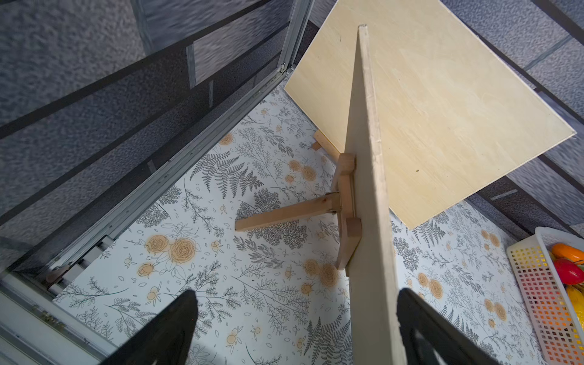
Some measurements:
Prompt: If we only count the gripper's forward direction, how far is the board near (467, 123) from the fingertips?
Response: about 0.316 metres

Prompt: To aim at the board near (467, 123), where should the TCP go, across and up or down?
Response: right 0.315 metres and up 0.007 metres

